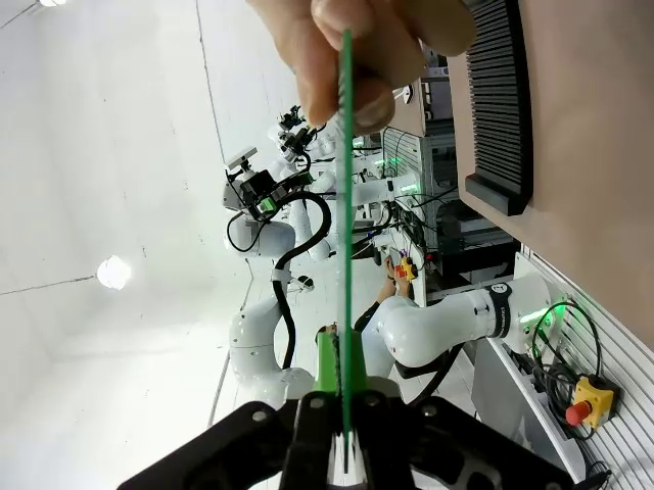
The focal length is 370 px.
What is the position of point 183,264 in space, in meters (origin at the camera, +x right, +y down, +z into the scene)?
(-2.060, 0.194, 4.967)

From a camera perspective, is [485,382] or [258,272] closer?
[485,382]

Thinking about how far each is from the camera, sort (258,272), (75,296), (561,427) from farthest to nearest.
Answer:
1. (258,272)
2. (75,296)
3. (561,427)

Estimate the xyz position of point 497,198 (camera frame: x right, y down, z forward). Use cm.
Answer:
(28.2, -8.8, 56.7)

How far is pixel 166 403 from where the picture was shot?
3.214 meters

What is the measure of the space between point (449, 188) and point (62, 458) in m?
3.876

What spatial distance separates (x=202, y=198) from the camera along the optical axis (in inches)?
182.53

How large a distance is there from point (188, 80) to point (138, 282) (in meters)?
2.903

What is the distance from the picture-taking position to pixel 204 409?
3186 mm

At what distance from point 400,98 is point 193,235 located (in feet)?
12.593

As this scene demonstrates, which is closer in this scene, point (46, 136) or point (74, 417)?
point (74, 417)

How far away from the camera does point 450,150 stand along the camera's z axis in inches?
99.83

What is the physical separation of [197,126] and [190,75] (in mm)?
660

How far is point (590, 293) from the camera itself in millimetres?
406

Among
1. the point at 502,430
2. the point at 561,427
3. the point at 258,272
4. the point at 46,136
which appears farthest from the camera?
the point at 258,272

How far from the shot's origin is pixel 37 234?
12.100 feet

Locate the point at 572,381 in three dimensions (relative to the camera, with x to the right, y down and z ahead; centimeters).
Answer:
(51.6, 27.5, 62.4)

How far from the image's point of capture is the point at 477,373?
1.136 metres

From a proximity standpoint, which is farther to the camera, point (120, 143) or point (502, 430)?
point (120, 143)

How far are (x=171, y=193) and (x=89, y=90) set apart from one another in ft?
5.932

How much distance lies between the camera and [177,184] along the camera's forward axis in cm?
447.4

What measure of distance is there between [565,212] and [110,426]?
387.9 cm

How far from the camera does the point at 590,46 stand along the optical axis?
30.1cm
